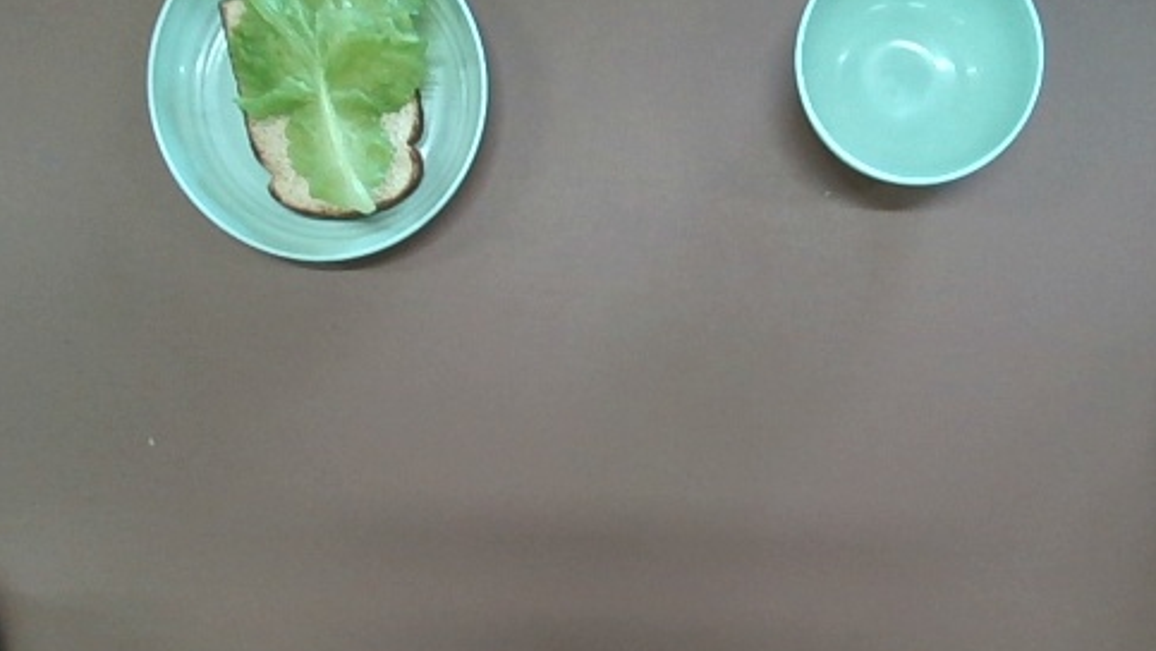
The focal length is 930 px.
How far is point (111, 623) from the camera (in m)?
0.593
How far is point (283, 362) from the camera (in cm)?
57.5
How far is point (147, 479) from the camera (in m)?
0.584
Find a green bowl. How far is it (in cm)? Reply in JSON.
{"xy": [917, 32], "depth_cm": 53.3}
